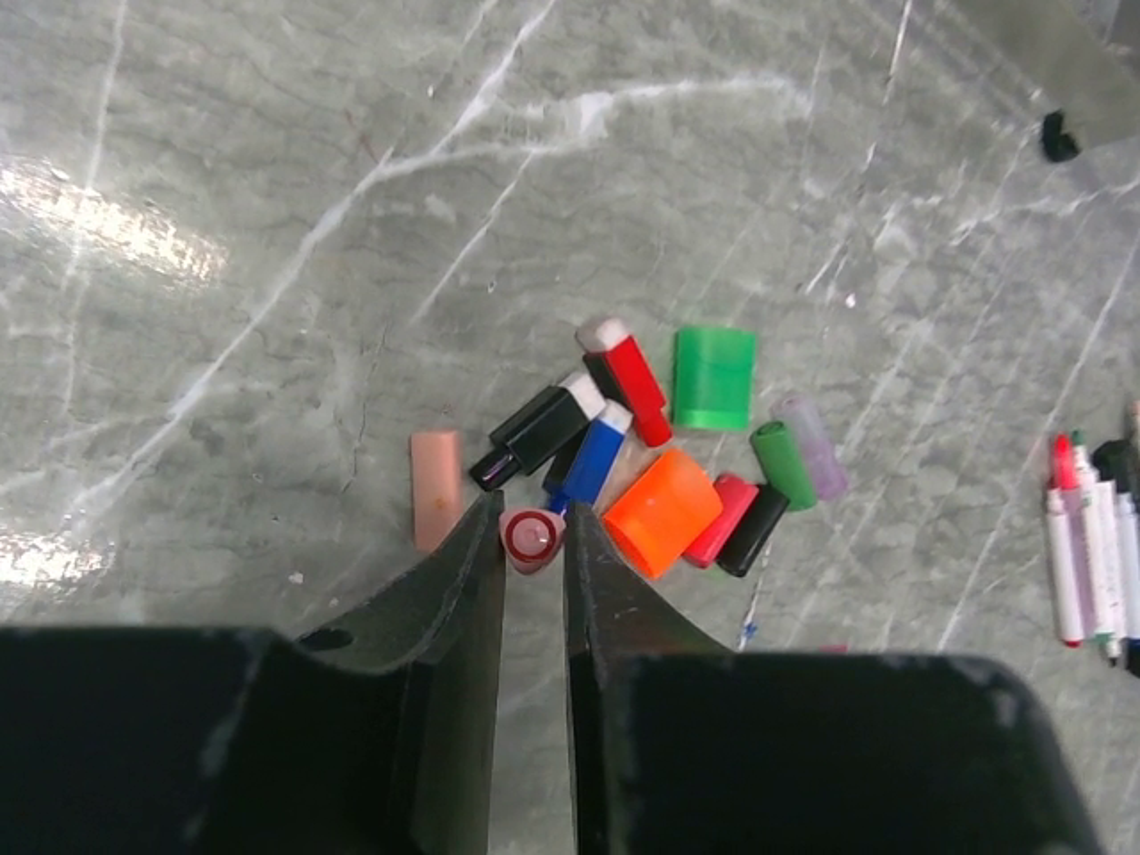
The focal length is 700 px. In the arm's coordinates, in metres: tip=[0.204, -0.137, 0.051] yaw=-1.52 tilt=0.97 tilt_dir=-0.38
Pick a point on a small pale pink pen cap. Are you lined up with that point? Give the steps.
Small pale pink pen cap: at (437, 455)
Spot straight below the gripper: (467, 494)
Offset right in the picture ~ -0.008 m
Offset up in the picture ~ 0.010 m
Picture right, in the arm's axes = (cos(yaw), sin(yaw)) = (cos(-1.52), sin(-1.52)) = (0.051, -0.999)
Picture up, in the arm's axes = (-sin(yaw), cos(yaw)) = (0.999, 0.051)
Move = offset right * picture right + offset up * picture up = -0.008 * (0.051, -0.999) + 0.010 * (0.999, 0.051) = (0.010, 0.009) m
Target = tip + move = (0.204, -0.137) + (0.010, 0.009) = (0.214, -0.128) m
Length of the move = sqrt(0.010**2 + 0.009**2) = 0.013 m
Lined up (within 0.02 m)? 0.013 < 0.02, so yes
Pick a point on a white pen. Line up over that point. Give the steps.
White pen: at (1066, 601)
Spot straight below the gripper: (467, 494)
Offset right in the picture ~ 0.305 m
Offset up in the picture ~ -0.068 m
Picture right, in the arm's axes = (cos(yaw), sin(yaw)) = (cos(-1.52), sin(-1.52)) = (0.051, -0.999)
Picture up, in the arm's axes = (-sin(yaw), cos(yaw)) = (0.999, 0.051)
Move = offset right * picture right + offset up * picture up = 0.305 * (0.051, -0.999) + (-0.068) * (0.999, 0.051) = (-0.052, -0.308) m
Target = tip + move = (0.204, -0.137) + (-0.052, -0.308) = (0.152, -0.445) m
Length of the move = sqrt((-0.052)**2 + (-0.308)**2) = 0.312 m
Lined up before the move (within 0.02 m)? 0.312 >= 0.02, so no
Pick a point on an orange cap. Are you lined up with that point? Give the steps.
Orange cap: at (670, 503)
Spot straight below the gripper: (467, 494)
Offset right in the picture ~ 0.059 m
Offset up in the picture ~ -0.004 m
Picture right, in the arm's axes = (cos(yaw), sin(yaw)) = (cos(-1.52), sin(-1.52)) = (0.051, -0.999)
Picture up, in the arm's axes = (-sin(yaw), cos(yaw)) = (0.999, 0.051)
Move = offset right * picture right + offset up * picture up = 0.059 * (0.051, -0.999) + (-0.004) * (0.999, 0.051) = (-0.001, -0.059) m
Target = tip + move = (0.204, -0.137) + (-0.001, -0.059) = (0.203, -0.196) m
Length of the move = sqrt((-0.001)**2 + (-0.059)**2) = 0.059 m
Lined up (within 0.02 m)? 0.059 >= 0.02, so no
